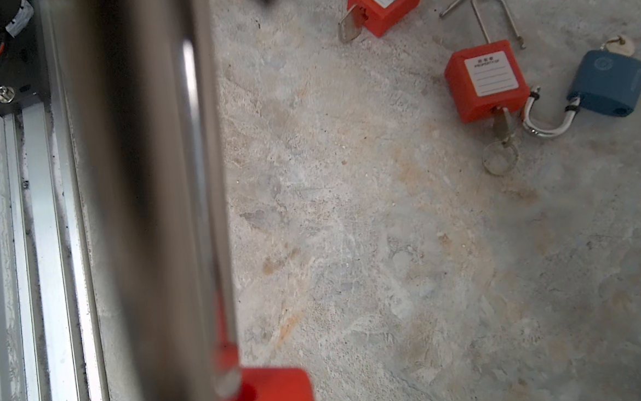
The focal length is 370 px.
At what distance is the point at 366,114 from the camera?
310 mm

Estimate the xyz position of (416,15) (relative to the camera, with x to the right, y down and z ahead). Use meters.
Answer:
(0.072, -0.139, 0.342)

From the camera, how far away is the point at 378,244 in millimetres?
275

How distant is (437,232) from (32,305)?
1.018ft

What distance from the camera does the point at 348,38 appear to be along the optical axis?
12.92 inches

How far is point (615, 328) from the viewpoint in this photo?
0.26 meters

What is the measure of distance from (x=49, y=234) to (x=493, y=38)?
384 millimetres

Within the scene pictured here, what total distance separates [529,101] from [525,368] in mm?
174

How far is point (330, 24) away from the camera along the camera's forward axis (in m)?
0.34

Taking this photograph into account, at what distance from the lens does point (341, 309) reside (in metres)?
0.26

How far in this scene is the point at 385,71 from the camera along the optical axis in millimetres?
323

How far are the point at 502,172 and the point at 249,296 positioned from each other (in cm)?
19.8

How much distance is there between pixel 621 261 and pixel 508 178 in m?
0.08

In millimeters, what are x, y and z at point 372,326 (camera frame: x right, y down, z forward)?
(33, 81, 256)

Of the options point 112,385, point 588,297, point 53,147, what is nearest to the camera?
point 112,385

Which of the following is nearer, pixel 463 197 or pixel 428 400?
pixel 428 400

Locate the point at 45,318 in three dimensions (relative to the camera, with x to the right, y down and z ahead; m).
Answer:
(-0.212, 0.085, 0.243)

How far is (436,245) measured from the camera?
0.908ft

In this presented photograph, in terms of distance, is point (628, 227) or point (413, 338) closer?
point (413, 338)

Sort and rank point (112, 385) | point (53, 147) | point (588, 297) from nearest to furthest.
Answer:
point (112, 385) < point (588, 297) < point (53, 147)

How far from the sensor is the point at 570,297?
26.9cm

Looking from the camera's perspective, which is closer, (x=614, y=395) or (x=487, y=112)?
(x=614, y=395)

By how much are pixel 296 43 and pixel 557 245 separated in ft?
0.79
